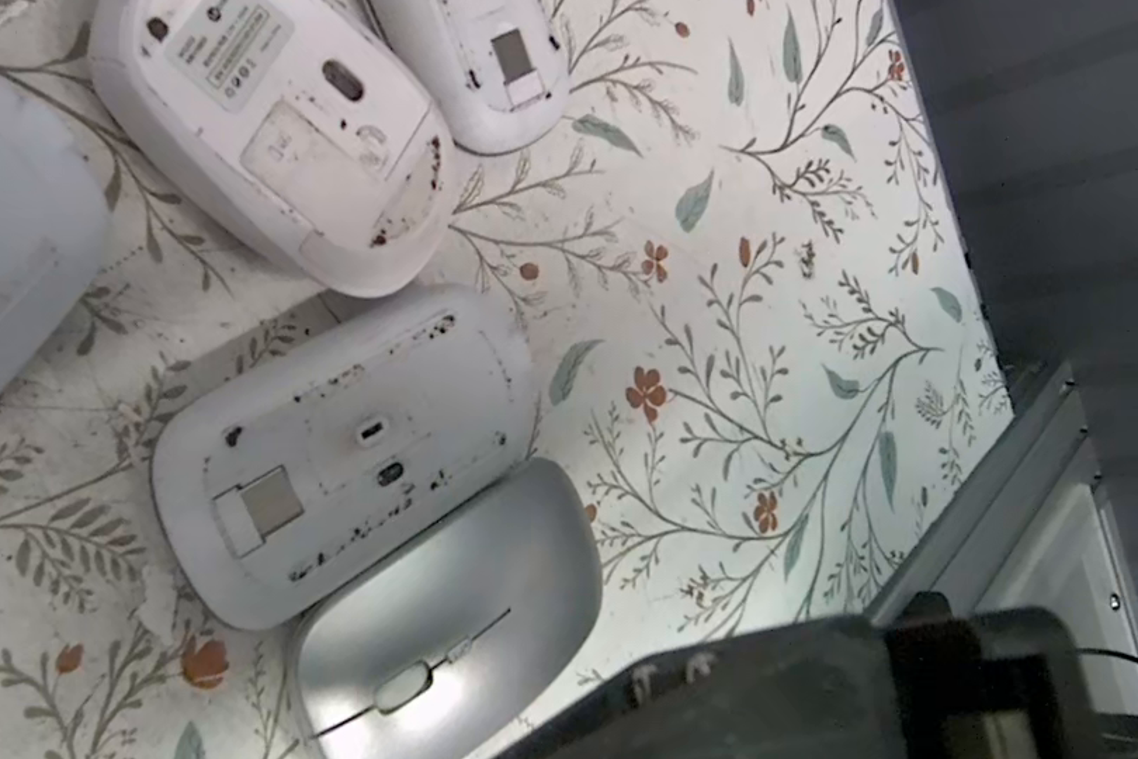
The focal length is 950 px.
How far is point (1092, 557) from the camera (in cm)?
55.2
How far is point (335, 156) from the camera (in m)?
0.23
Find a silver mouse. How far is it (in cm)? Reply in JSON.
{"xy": [455, 630], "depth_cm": 25.2}
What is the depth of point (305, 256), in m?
0.23
